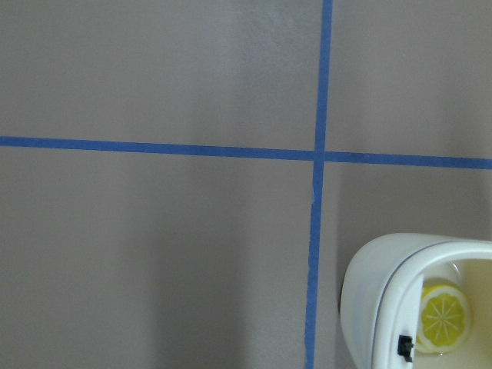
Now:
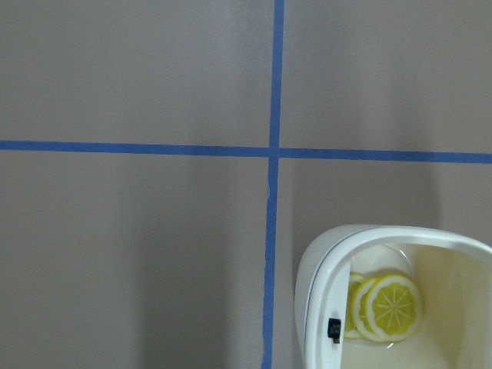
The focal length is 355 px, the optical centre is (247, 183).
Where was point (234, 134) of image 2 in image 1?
[279, 136]
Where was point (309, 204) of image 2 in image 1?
[355, 210]
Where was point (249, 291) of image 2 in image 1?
[291, 298]
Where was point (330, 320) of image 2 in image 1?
[401, 337]
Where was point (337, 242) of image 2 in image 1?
[409, 256]
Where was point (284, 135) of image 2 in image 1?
[330, 138]
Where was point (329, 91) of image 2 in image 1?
[378, 94]
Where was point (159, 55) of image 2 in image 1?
[202, 53]
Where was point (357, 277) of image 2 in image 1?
hidden
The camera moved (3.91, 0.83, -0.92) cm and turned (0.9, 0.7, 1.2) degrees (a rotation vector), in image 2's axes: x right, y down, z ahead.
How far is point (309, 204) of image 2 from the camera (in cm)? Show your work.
In image 1: (355, 210)
Lens distortion: small
With the camera's turn undone = (355, 210) rotated by (-0.9, -0.7, -1.2) degrees = (351, 213)
Disparity in x = 351 - 309 = 42 px
Pixels from centre = 351 - 247 = 104 px
Depth = (focal length * move right - pixels from centre * move ahead) / disparity = (355 * 3.91 - 104 * (-0.92)) / 42 = (1388.05 - (-95.68)) / 42 = 1483.73 / 42 = 35.3 cm
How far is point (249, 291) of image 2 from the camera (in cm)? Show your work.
In image 1: (291, 298)
Lens distortion: small
With the camera's turn undone = (291, 298) rotated by (-0.9, -0.7, -1.2) degrees = (289, 303)
Disparity in x = 289 - 249 = 40 px
Pixels from centre = 289 - 247 = 42 px
Depth = (focal length * move right - pixels from centre * move ahead) / disparity = (355 * 3.91 - 42 * (-0.92)) / 40 = (1388.05 - (-38.64)) / 40 = 1426.69 / 40 = 35.7 cm
